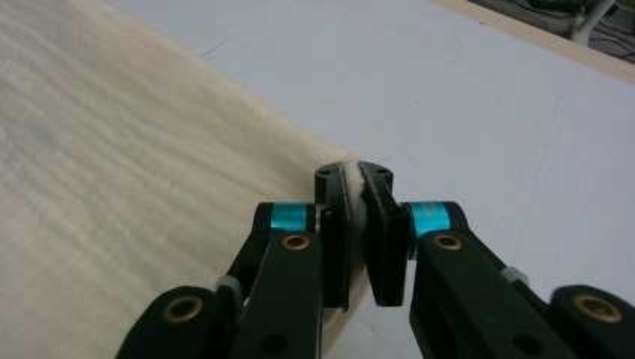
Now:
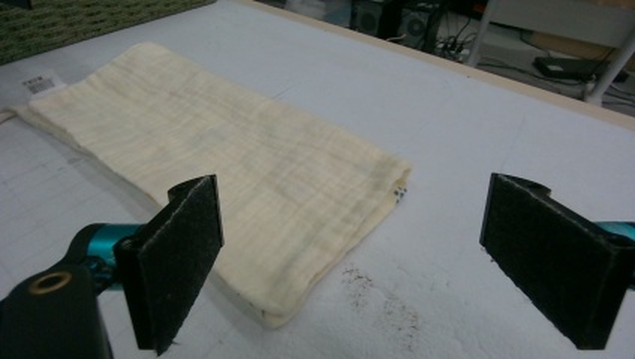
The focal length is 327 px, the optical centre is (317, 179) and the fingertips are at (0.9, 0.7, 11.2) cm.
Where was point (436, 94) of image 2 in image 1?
[440, 52]
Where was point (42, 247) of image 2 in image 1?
out of view
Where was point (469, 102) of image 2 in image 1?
[485, 65]
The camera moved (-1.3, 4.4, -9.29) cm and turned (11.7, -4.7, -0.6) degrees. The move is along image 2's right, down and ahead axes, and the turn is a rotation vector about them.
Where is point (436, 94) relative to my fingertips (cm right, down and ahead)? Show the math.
Same point in image 1: (440, 52)
Lens distortion: small
Corrected for the turn = (440, 52) rotated by (-11.7, 4.7, 0.6) degrees = (465, 123)
Disparity in x = 465 - 436 = 29 px
Pixels from centre = 465 - 317 = 148 px
Depth = (focal length * move right - pixels from centre * move ahead) / disparity = (327 * (-1.3) - 148 * (-9.29)) / 29 = (-425.1 - (-1374.92)) / 29 = 949.82 / 29 = 32.8 cm
Right of the camera ≈ 12.1 cm
Down from the camera ≈ -8.5 cm
Offset = (right, down, depth) - fingertips = (12.1, -8.5, 32.8) - (0.9, 0.7, 11.2) = (11.2, -9.2, 21.6) cm
Would closing now pinch that exact spot? no
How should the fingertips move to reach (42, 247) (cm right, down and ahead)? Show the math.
Same point in image 1: out of view, so can't triangulate
Estimated depth ≈ 18.8 cm
Right of the camera ≈ -16.0 cm
Down from the camera ≈ 4.0 cm
Offset = (right, down, depth) - fingertips = (-16.0, 4.0, 18.8) - (0.9, 0.7, 11.2) = (-16.9, 3.3, 7.6) cm
Would closing now pinch that exact spot? no
